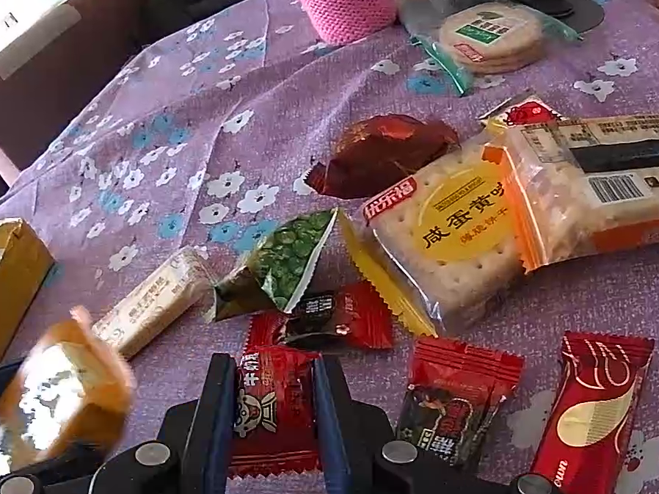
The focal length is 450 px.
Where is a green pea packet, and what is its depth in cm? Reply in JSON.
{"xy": [268, 277], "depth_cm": 17.8}
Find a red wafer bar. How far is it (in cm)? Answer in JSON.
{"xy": [273, 440], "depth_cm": 10.2}
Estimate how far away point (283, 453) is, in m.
0.101
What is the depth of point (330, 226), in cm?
18.6
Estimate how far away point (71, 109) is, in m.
1.451
